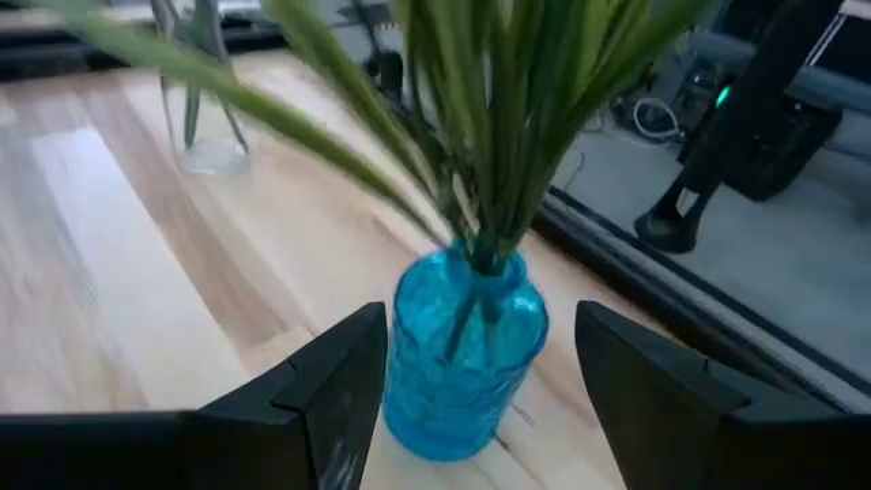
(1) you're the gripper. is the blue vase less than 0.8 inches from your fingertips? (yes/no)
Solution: no
